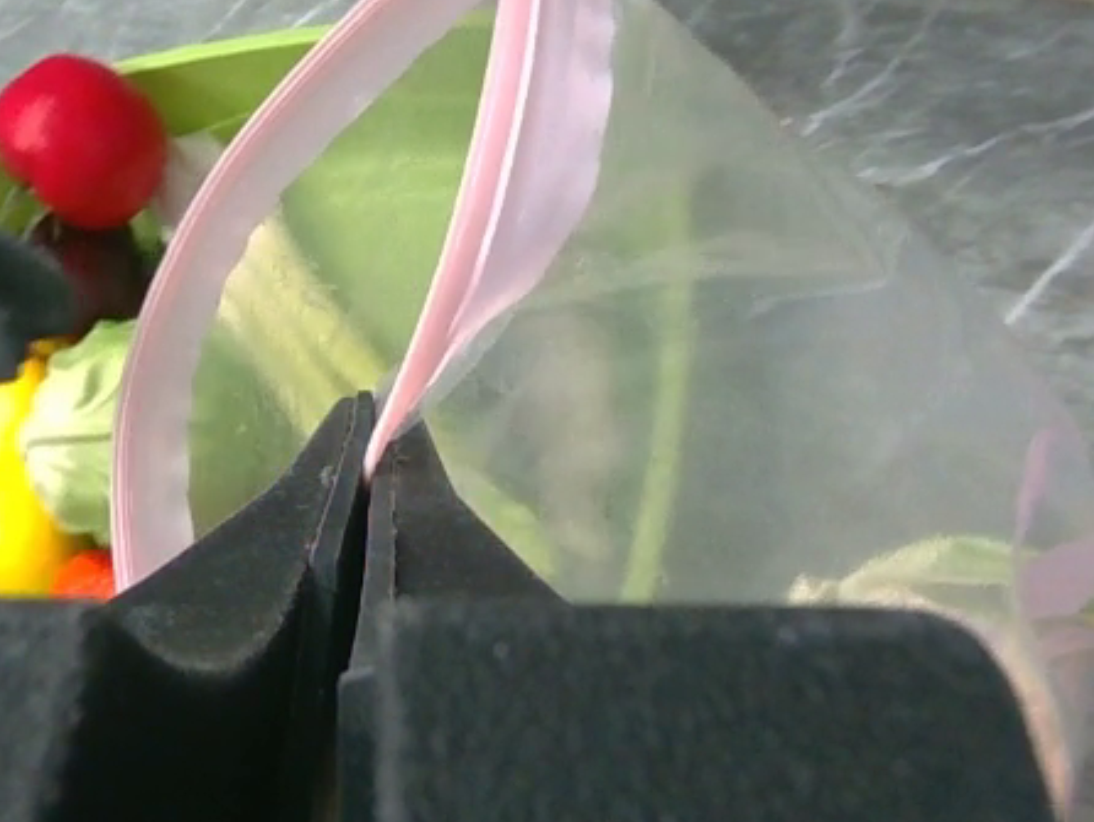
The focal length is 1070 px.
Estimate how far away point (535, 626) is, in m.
0.033
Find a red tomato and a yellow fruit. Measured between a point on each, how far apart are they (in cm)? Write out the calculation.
Red tomato: pixel (74, 128), depth ≈ 45.3 cm
Yellow fruit: pixel (18, 550), depth ≈ 46.7 cm
Difference across the image ≈ 18.6 cm
Depth difference = 46.7 − 45.3 = 1.4 cm
Distance = √(difference across the image² + depth difference²) = √(18.6² + 1.4²) = 18.7 cm
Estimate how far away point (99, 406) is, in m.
0.422
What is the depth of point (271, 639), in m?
0.066
